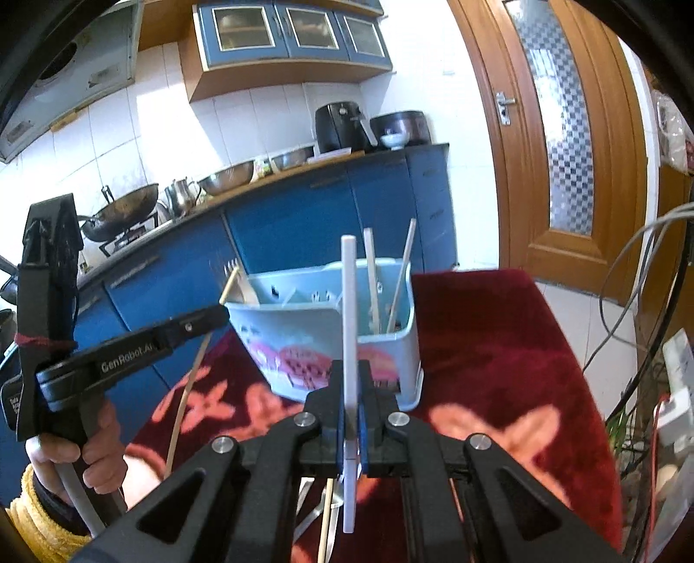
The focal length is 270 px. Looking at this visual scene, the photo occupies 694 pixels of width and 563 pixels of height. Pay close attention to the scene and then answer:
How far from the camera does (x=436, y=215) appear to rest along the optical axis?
4.405 feet

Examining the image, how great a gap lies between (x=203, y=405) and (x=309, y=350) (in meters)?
0.209

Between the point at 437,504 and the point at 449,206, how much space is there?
161.4 centimetres

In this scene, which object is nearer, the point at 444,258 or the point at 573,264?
the point at 573,264

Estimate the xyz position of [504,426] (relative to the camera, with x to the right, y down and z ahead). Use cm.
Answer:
(14.9, 12.0, 20.1)

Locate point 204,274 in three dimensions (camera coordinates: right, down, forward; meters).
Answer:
(-0.388, -0.071, 0.646)

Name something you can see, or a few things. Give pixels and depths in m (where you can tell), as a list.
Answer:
- white chopstick [349,303]: 0.091 m
- air fryer [341,125]: 1.018 m
- wok [122,208]

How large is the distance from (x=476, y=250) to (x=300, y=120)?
128.4cm

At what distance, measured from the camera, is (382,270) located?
0.796ft

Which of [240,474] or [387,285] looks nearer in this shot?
[240,474]

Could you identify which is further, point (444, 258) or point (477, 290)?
point (444, 258)

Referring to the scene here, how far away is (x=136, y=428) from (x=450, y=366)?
0.870 m

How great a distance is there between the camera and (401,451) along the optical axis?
0.070 metres

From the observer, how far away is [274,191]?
722mm

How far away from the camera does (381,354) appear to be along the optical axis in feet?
0.726

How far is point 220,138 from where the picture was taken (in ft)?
3.151

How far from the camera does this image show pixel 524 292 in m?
0.365

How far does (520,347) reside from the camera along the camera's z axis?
28.0 centimetres
